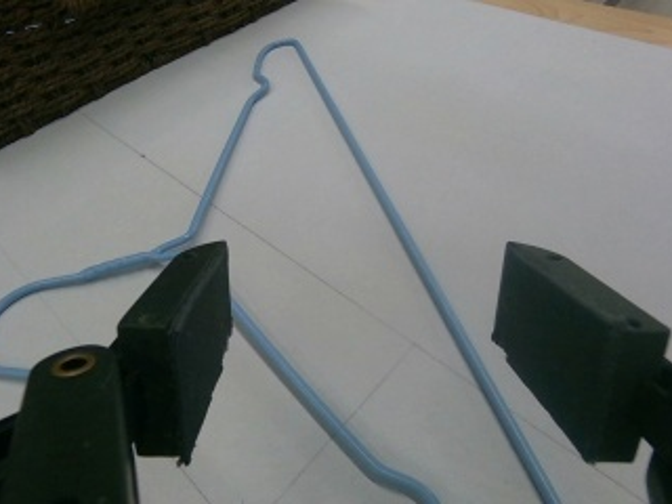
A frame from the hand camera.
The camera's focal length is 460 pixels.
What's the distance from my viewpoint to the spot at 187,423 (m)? 0.07 m
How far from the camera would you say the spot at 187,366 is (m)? 0.07 m
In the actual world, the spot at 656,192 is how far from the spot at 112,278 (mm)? 272 mm
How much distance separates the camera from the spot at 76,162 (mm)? 275 mm
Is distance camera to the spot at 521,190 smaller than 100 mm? no
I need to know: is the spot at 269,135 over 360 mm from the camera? no
